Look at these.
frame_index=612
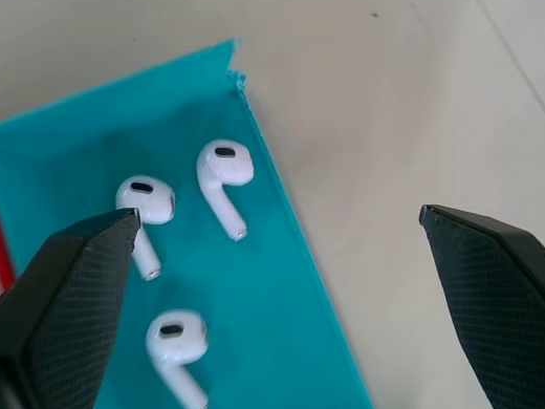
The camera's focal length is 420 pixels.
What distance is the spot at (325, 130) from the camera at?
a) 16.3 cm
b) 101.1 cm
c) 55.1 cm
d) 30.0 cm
a)
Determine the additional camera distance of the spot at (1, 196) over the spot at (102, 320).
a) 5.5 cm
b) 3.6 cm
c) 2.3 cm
a)
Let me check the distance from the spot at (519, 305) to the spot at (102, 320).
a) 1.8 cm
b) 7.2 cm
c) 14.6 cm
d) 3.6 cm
b)
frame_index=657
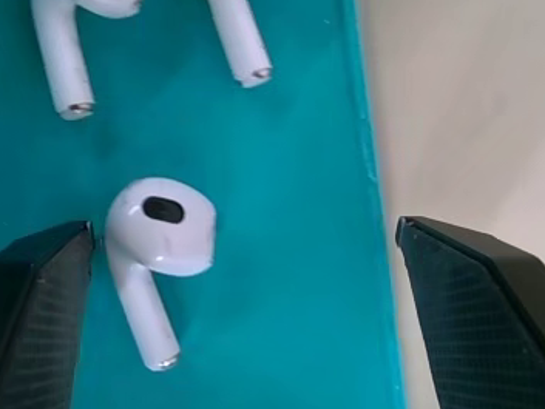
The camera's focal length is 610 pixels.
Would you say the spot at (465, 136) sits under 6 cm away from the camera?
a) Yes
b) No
b)
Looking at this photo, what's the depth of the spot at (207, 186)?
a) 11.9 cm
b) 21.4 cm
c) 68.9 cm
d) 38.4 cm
a)
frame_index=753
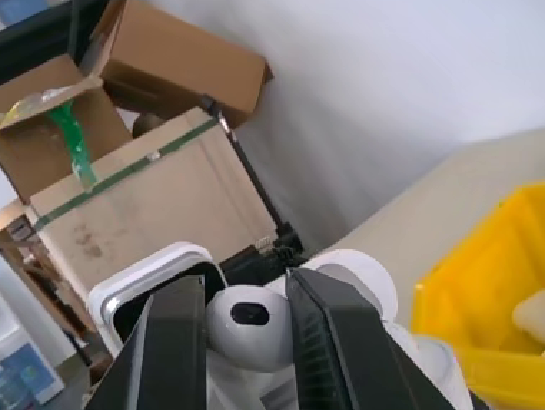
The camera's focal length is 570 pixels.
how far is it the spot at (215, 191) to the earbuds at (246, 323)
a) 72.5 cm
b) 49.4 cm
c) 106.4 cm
c)
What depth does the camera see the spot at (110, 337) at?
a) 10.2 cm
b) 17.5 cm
b)
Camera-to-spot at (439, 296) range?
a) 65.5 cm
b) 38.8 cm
b)
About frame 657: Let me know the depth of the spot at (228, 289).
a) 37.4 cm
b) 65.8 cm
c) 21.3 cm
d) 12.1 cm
d)
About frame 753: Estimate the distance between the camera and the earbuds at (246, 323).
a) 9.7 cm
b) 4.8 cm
a)
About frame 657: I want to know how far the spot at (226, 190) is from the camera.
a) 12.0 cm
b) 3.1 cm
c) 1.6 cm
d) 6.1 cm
a)
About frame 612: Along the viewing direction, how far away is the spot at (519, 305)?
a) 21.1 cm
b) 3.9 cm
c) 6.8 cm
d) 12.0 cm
c)
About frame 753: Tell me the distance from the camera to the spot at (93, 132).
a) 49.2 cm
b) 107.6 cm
b)
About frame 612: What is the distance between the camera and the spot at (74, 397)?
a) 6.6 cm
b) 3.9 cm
a)
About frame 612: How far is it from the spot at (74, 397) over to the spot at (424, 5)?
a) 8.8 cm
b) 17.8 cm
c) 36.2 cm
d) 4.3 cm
b)
